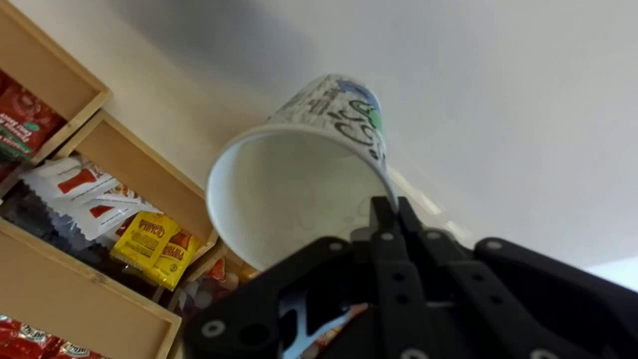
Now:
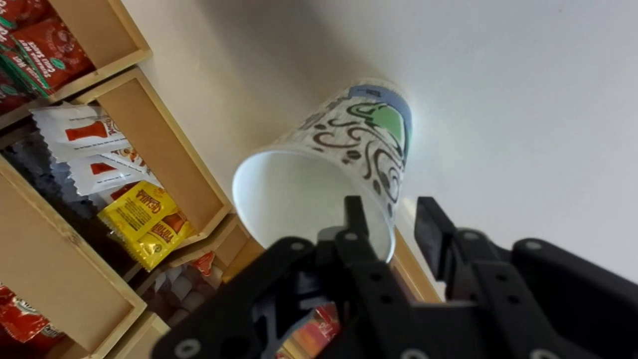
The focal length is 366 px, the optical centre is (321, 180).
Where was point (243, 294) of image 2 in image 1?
on the gripper
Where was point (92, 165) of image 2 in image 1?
[92, 210]
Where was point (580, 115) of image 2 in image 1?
[498, 40]
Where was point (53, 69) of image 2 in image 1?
[29, 132]
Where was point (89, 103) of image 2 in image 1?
[70, 155]
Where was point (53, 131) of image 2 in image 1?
[46, 189]
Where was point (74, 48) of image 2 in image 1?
[41, 108]
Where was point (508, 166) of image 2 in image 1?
[455, 100]
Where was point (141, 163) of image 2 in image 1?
[135, 195]
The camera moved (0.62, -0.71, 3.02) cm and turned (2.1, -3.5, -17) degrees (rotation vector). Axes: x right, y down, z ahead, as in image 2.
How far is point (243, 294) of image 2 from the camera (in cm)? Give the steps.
Match in image 1: it moves with the camera, so can't triangulate
Estimated depth ≈ 9.6 cm
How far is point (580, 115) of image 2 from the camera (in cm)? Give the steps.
Match in image 1: (498, 40)
Lens distortion: small
Corrected for the turn = (498, 40) rotated by (-2.1, 3.5, 17) degrees = (557, 113)
Parallax in x = 557 − 580 = -23 px
Pixels from centre = 557 − 321 = 236 px
Depth = (focal length × move right − pixels from centre × move ahead) ÷ parallax = (366 × 0.62 − 236 × 3.02) ÷ (-23) = (226.92 − 712.72) ÷ (-23) = -485.8 ÷ (-23) = 21.1 cm
